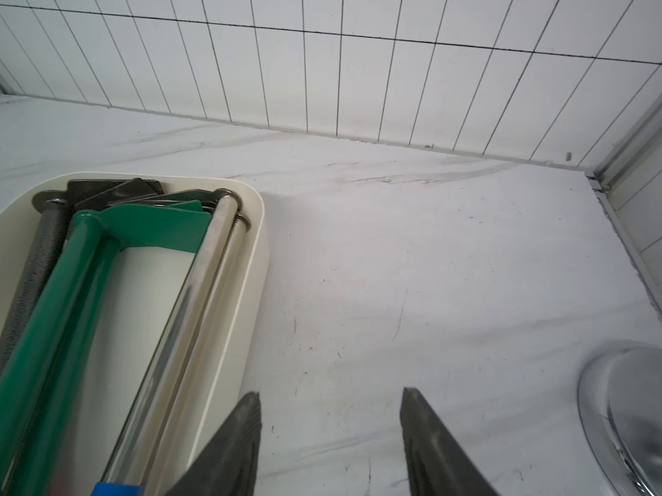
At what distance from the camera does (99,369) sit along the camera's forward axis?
0.842 ft

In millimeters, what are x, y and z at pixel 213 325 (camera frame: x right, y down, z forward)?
(-118, 73, 279)

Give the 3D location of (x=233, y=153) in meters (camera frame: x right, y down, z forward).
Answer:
(-0.165, -0.148, 0.469)

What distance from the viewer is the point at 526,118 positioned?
0.434 metres

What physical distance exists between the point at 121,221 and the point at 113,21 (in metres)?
0.370

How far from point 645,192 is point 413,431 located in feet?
1.870

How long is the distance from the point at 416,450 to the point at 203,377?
0.230 meters

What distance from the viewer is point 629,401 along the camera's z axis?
0.241m

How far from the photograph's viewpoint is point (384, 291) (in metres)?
0.317

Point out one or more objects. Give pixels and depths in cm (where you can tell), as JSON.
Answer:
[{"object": "green shaft", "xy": [73, 279], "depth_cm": 25.3}, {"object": "box", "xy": [252, 258]}, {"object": "chrome wire stand", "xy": [656, 413]}]

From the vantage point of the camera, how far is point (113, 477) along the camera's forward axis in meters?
0.167

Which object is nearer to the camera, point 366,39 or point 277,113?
point 366,39

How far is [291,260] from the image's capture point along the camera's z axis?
33.7cm

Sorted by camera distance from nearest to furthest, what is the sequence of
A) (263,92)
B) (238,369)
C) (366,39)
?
(238,369) → (366,39) → (263,92)

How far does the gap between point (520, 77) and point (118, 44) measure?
2.128 ft

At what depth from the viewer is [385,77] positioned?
0.432m

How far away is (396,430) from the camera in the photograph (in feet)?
0.777

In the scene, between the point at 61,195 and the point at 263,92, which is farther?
the point at 263,92
